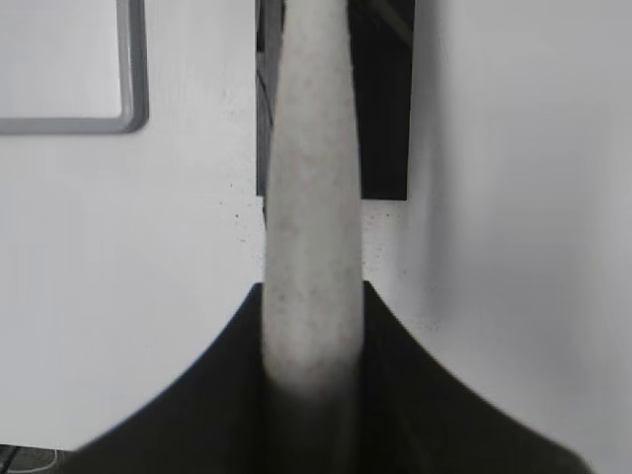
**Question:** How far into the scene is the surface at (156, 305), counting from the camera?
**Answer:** 0.269 metres.

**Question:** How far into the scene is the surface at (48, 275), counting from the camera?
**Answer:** 0.272 metres.

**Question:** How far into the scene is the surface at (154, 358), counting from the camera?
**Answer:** 0.275 metres.

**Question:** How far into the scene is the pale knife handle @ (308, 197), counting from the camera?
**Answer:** 0.083 metres.

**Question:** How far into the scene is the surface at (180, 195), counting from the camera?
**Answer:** 0.258 metres.

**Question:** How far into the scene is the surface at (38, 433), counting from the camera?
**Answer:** 0.290 metres.

